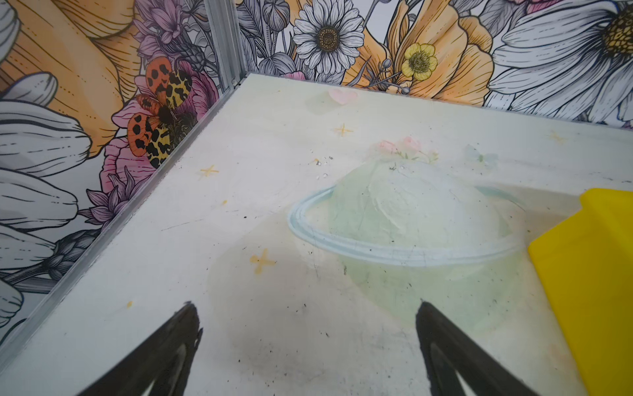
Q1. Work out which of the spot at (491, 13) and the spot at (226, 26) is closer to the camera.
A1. spot at (491, 13)

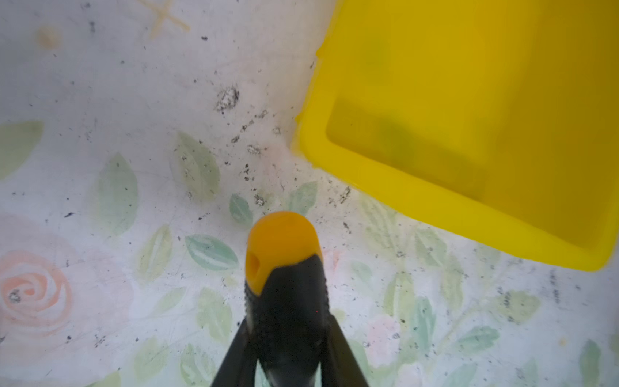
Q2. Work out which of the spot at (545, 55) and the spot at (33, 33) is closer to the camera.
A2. spot at (33, 33)

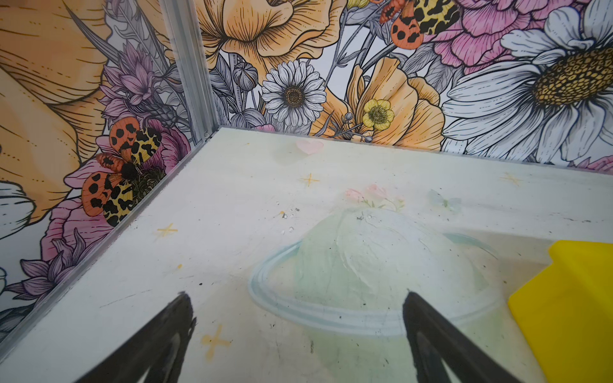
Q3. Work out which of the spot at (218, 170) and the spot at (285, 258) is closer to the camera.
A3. spot at (285, 258)

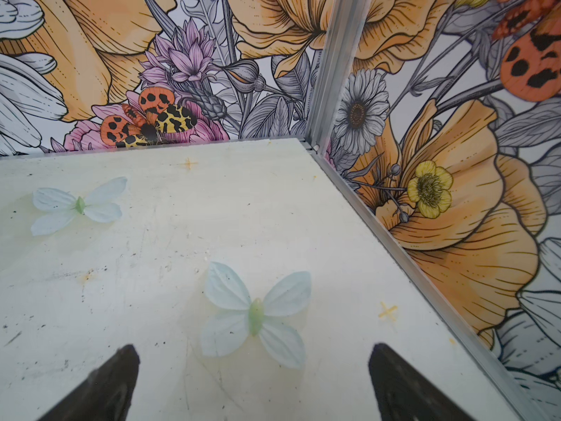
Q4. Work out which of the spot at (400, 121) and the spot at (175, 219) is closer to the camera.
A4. spot at (175, 219)

